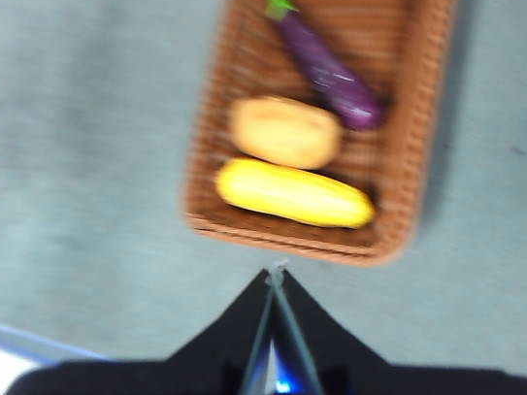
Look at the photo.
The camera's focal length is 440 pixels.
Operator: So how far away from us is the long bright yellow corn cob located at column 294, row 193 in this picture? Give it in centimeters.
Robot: 37.0cm
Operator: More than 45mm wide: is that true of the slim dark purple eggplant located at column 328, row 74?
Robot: nope
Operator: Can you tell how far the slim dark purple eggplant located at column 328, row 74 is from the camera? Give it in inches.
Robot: 14.6in
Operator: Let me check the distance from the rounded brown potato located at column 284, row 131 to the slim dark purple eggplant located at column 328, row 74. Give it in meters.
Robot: 0.063m
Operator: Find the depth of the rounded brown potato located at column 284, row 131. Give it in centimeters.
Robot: 36.1cm
